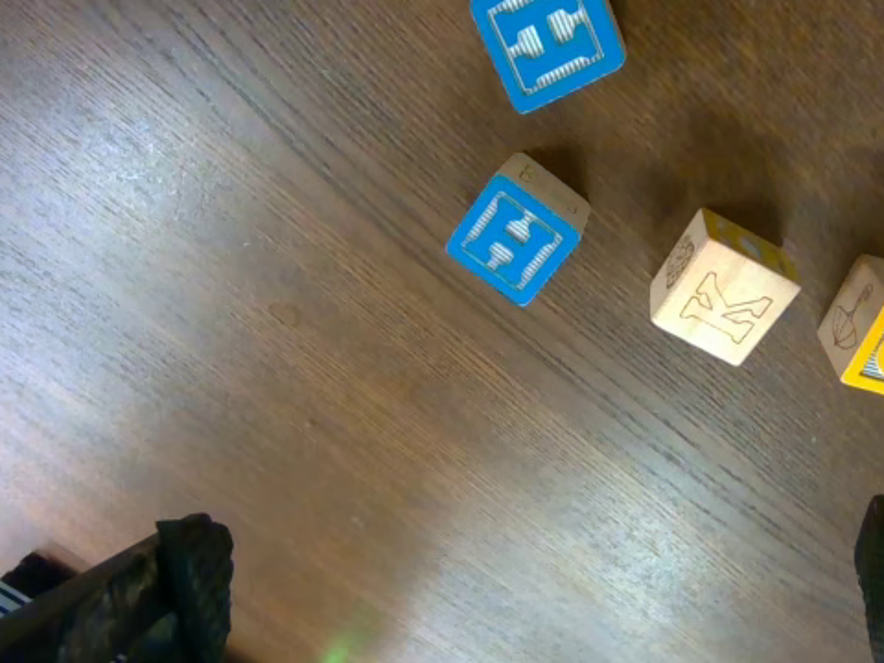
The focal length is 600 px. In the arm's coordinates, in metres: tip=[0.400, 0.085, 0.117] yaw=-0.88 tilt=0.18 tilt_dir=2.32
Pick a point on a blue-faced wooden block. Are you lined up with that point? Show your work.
Blue-faced wooden block: at (518, 232)
Where the gripper would land: (590, 271)
Gap right in the image ≈ -0.018 m
Gap up in the image ≈ 0.022 m
Image right, in the arm's axes = (cos(yaw), sin(yaw)) = (cos(-0.88), sin(-0.88)) = (0.637, -0.771)
Image up, in the arm's axes = (-sin(yaw), cos(yaw)) = (0.771, 0.637)
Move = gap right * image right + gap up * image up = -0.018 * (0.637, -0.771) + 0.022 * (0.771, 0.637) = (0.005, 0.028) m
New position = tip + move = (0.400, 0.085) + (0.005, 0.028) = (0.405, 0.113) m
Distance to move = sqrt(0.005^2 + 0.028^2) = 0.028 m
Lined up (within 0.02 m)? 0.028 >= 0.02, so no
